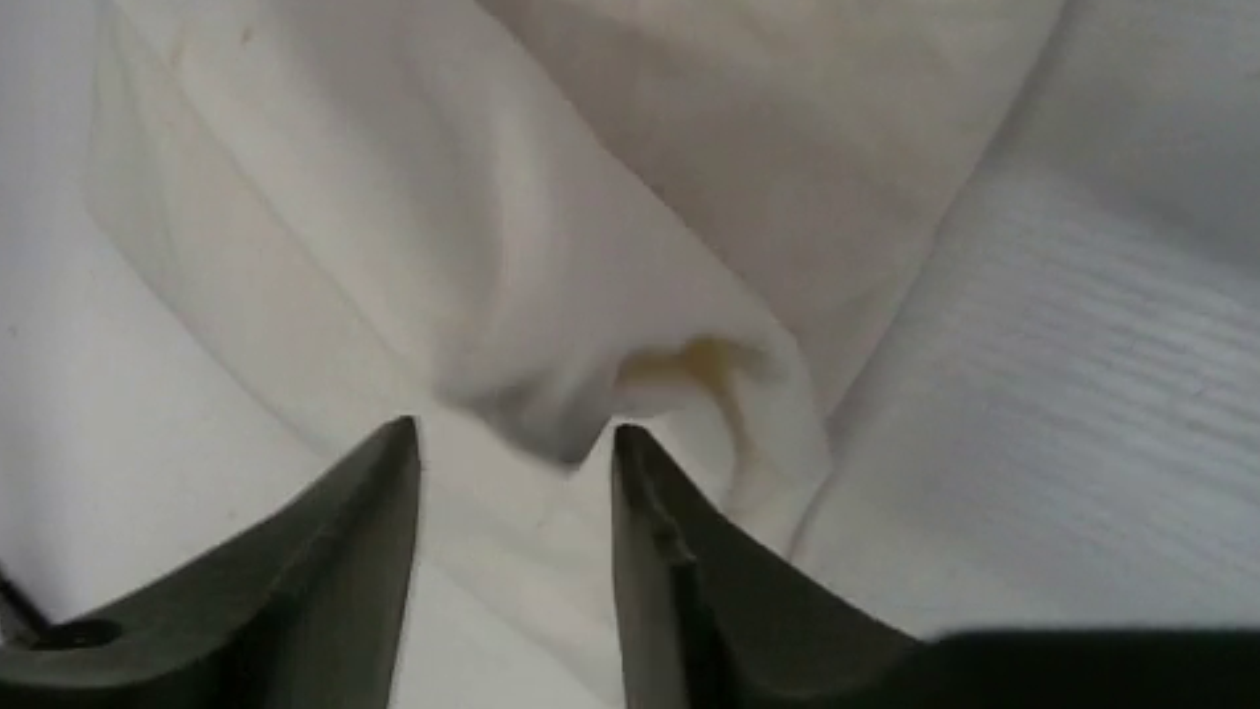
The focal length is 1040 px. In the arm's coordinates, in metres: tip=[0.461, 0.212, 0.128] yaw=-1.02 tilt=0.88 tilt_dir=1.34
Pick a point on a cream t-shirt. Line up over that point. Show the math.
Cream t-shirt: pixel (586, 22)
Going straight down, the gripper lands at: (843, 294)
Error right in the image ≈ -0.069 m
Error up in the image ≈ 0.055 m
Image right, in the arm's axes = (cos(yaw), sin(yaw)) = (cos(-1.02), sin(-1.02)) = (0.523, -0.852)
Image up, in the arm's axes = (-sin(yaw), cos(yaw)) = (0.852, 0.523)
Move = error right · image right + error up · image up = -0.069 · (0.523, -0.852) + 0.055 · (0.852, 0.523) = (0.011, 0.088) m
Target = tip + move = (0.461, 0.212) + (0.011, 0.088) = (0.472, 0.300) m
Length of the move = √(0.011² + 0.088²) = 0.089 m
Lined up before moving (within 0.02 m)? 0.089 ≥ 0.02, so no
